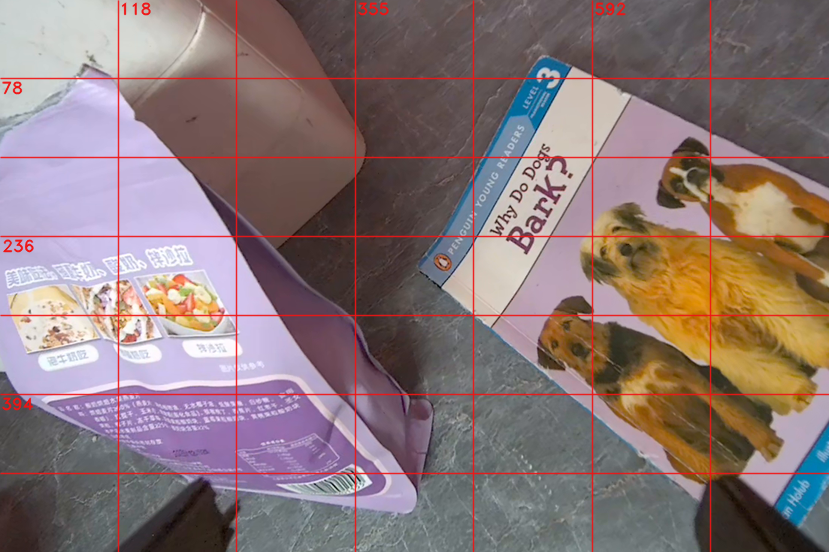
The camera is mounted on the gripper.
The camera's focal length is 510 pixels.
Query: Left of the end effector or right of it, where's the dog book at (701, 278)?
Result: Right
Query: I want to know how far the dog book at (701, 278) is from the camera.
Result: 0.261 meters
